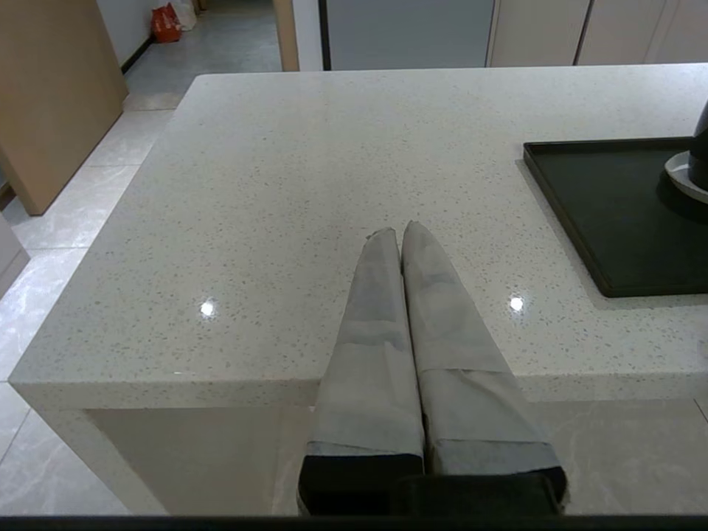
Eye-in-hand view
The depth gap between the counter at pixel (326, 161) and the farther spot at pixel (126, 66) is 2.317 metres.
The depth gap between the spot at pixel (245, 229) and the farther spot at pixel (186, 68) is 2.439 metres.
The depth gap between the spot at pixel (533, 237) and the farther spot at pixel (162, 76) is 2.358 metres.
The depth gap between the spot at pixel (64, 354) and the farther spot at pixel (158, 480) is 0.106 metres.
